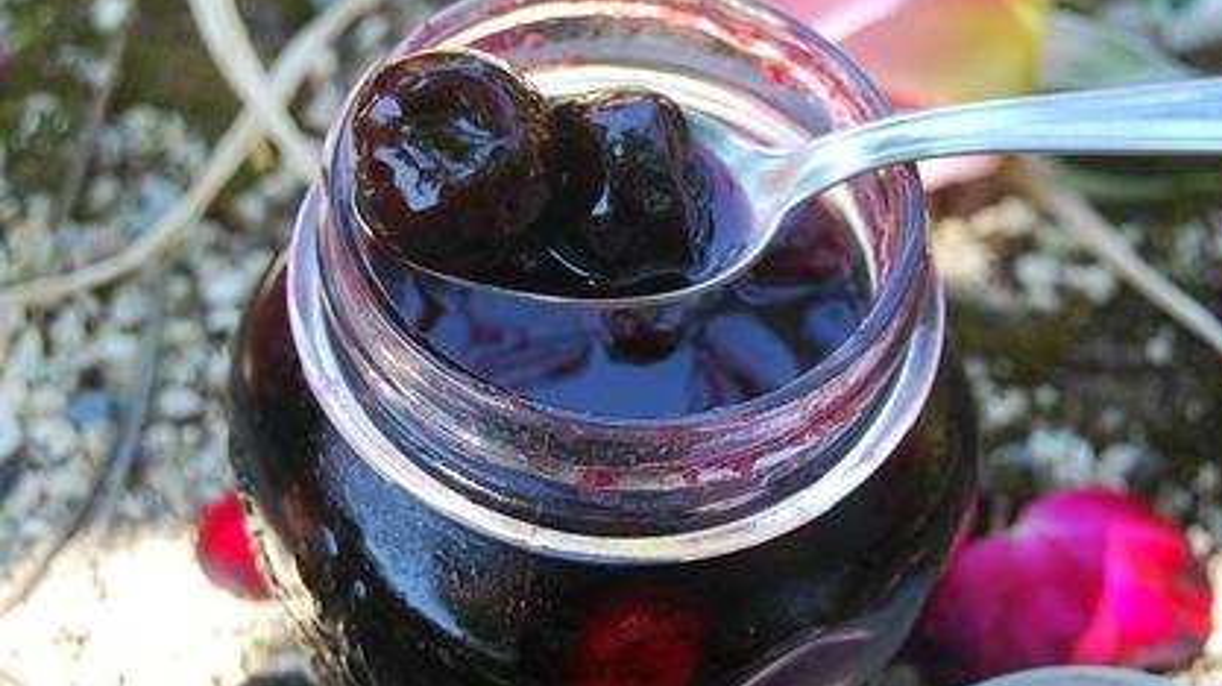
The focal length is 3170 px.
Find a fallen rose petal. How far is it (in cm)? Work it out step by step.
Pixel: (1071, 590)
Endpoints: (924, 617), (1202, 573)
Size in pixels = √((1202 − 924)² + (617 − 573)²) = 281 px
Actual size ≈ 3.6 cm
Depth = focal length × actual size ÷ size in pixels = 3170 × 3.6 ÷ 281 = 40.6 cm
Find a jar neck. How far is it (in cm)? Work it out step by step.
Pixel: (602, 452)
Endpoints: (315, 394), (906, 423)
Size in pixels = √((906 − 315)² + (423 − 394)²) = 592 px
Actual size ≈ 6.2 cm
Depth = focal length × actual size ÷ size in pixels = 3170 × 6.2 ÷ 592 = 33.2 cm
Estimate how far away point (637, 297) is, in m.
0.33
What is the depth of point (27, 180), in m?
0.46
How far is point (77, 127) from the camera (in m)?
0.46
